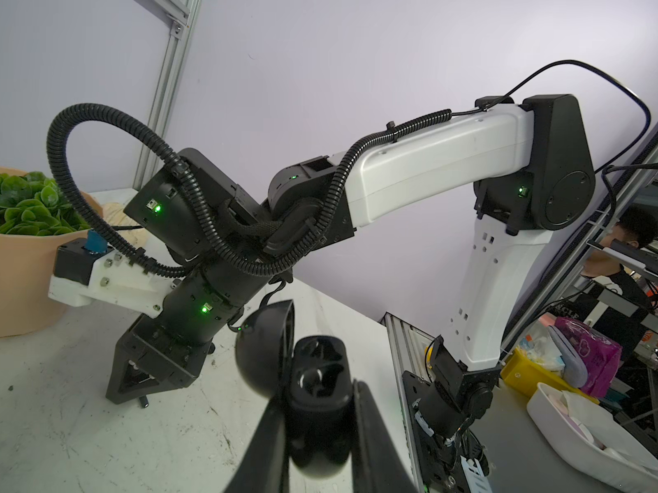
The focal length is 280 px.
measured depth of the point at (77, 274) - 22.6cm
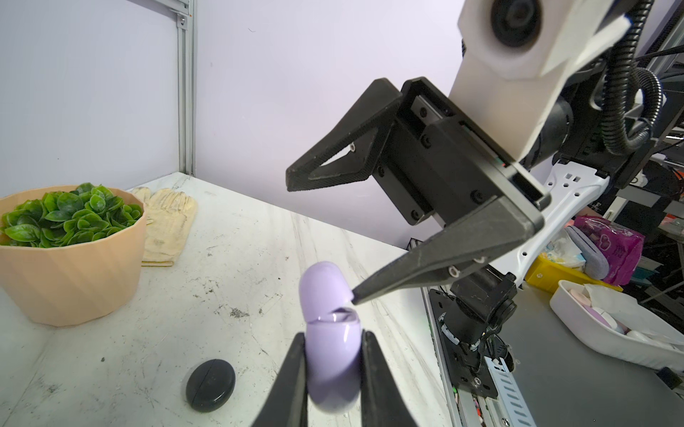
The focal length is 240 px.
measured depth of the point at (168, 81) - 61.0cm
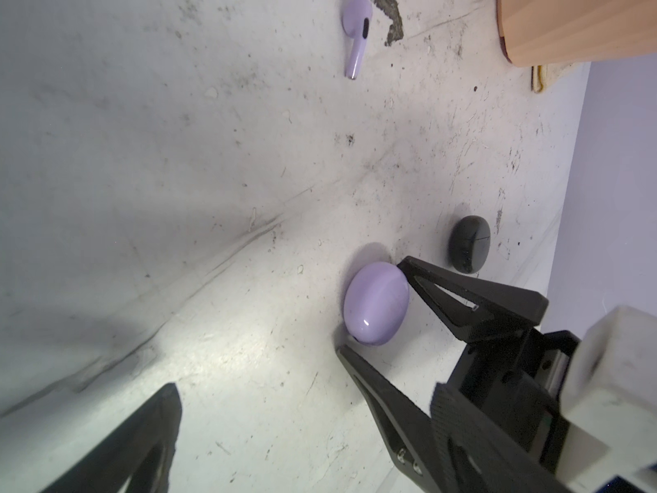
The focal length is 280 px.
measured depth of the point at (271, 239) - 13.1cm
